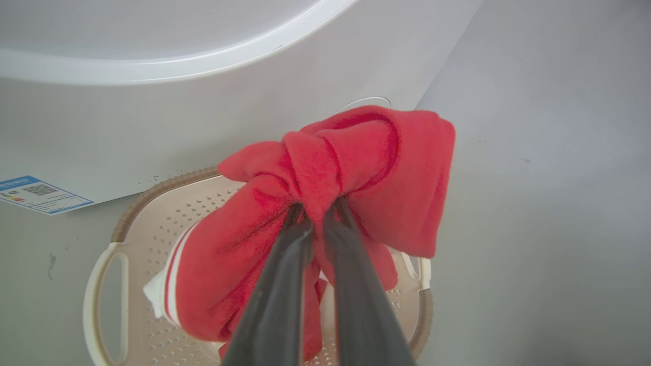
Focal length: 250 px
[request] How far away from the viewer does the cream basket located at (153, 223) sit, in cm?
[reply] 28.7
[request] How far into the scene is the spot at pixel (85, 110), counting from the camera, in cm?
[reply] 22.7
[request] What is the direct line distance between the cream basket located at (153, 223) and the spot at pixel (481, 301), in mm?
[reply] 475
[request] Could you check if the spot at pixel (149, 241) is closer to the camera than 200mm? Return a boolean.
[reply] false
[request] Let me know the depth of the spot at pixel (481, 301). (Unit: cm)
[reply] 38.2
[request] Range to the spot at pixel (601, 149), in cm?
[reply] 51.8
